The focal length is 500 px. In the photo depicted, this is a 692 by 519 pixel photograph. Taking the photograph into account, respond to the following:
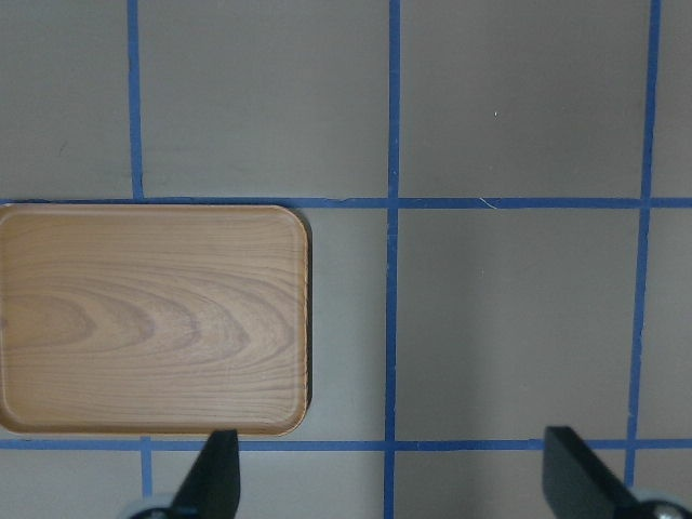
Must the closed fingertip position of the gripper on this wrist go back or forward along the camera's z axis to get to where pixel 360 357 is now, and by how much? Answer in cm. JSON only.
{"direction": "forward", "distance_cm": 33.3}

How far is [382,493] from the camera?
1.659ft

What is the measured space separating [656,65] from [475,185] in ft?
0.669

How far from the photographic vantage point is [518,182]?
479 mm

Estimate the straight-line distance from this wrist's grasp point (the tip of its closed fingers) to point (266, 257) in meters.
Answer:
0.340

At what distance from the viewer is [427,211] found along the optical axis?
481 millimetres

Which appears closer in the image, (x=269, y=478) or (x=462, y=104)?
(x=462, y=104)

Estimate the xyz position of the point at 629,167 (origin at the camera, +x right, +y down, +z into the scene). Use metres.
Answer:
(0.267, -0.088, 0.478)

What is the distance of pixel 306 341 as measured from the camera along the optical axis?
0.490m

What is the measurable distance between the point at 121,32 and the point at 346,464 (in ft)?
1.538

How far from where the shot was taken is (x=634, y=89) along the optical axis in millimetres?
472

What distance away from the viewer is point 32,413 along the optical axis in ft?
1.620

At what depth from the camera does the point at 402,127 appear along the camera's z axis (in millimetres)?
475

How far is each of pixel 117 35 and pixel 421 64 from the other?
0.285 m

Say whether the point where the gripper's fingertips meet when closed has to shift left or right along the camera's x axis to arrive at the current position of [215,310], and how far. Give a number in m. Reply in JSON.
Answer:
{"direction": "left", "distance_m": 0.143}

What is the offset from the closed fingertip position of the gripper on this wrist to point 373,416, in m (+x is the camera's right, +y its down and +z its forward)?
(0.011, 0.100, 0.338)

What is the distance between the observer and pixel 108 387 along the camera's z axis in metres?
0.493

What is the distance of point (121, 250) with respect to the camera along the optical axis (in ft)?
1.579

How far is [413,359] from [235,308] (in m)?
0.182

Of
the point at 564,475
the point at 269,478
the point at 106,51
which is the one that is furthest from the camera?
the point at 269,478

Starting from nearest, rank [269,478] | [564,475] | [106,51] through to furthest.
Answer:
[564,475] → [106,51] → [269,478]

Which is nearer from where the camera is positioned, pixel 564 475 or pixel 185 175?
pixel 564 475

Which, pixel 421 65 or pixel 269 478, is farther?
pixel 269 478

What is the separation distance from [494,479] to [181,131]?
18.17 inches

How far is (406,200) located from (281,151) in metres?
0.127

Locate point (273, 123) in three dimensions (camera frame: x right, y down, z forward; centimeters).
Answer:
(-7.4, -12.7, 47.4)

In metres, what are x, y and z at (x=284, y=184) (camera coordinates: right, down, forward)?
(-0.063, -0.071, 0.478)
